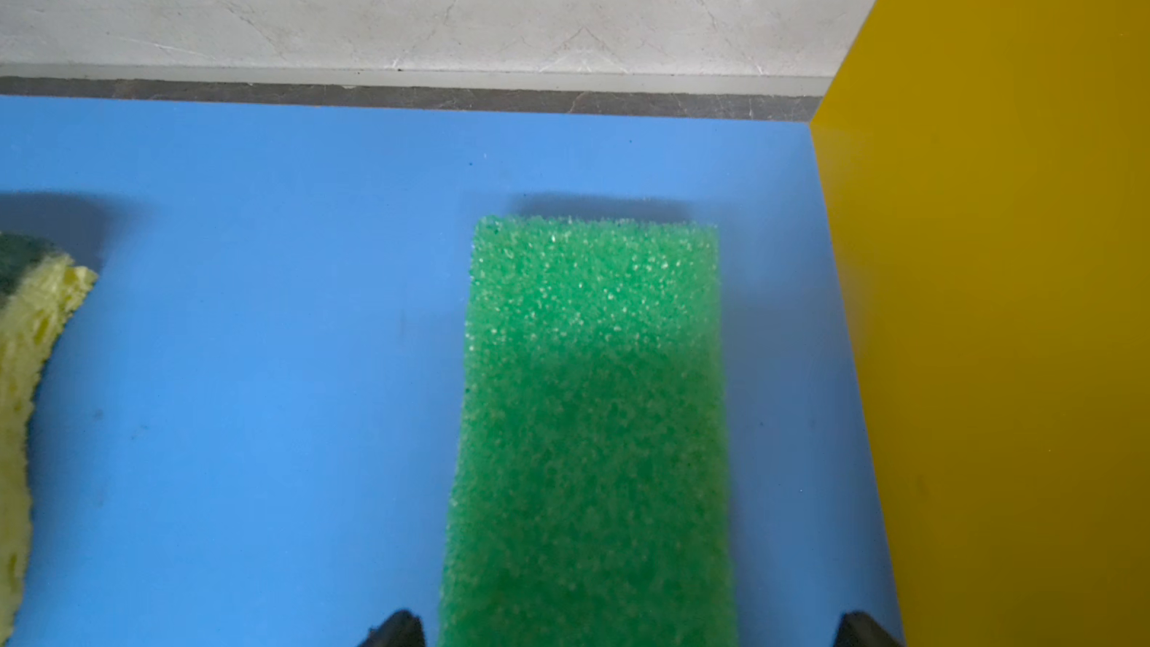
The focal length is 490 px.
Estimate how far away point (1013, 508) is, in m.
0.098
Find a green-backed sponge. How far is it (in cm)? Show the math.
Location: (588, 609)
Edges: (456, 479), (726, 468)
Size in the image = √((726 − 456)² + (479 − 468)²) = 270 px
Physical size ≈ 6.5 cm
Distance = focal length × physical size / size in the image = 490 × 6.5 / 270 = 11.8 cm
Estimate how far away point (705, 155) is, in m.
0.174
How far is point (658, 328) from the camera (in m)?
0.129
